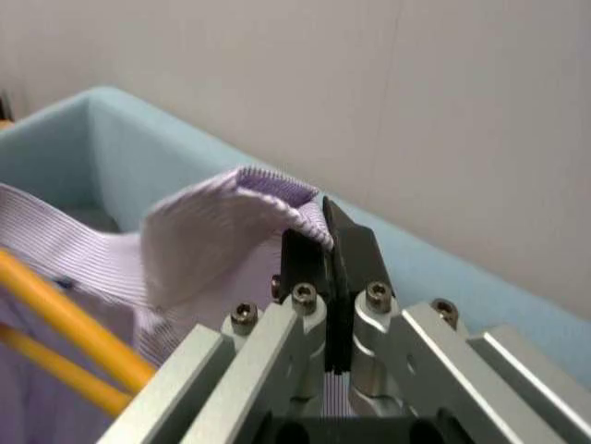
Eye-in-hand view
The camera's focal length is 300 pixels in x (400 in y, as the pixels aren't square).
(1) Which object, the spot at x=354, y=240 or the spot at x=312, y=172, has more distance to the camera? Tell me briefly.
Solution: I think the spot at x=312, y=172.
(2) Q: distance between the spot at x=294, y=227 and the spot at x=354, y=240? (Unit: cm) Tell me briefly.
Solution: It comes to 2.5 centimetres.
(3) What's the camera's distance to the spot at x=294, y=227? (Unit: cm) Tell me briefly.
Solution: Roughly 12.7 centimetres.
